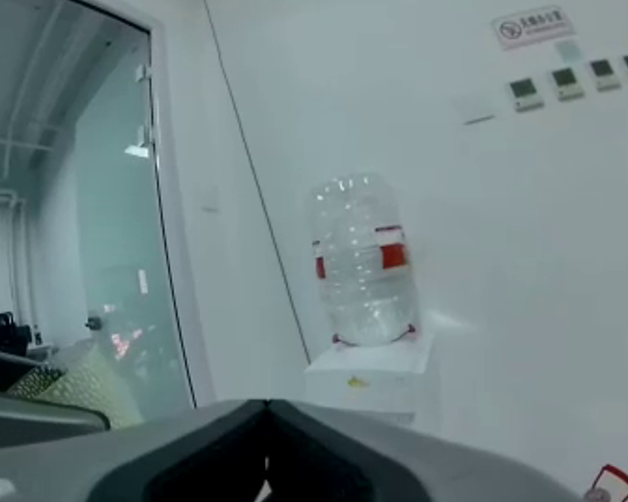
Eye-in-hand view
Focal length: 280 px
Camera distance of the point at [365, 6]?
~87.9 cm
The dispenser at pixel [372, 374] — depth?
~61.9 cm
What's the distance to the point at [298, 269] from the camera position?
~102.3 cm
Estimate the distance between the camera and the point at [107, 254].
~116.3 cm
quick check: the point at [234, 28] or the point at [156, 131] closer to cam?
The point at [156, 131]
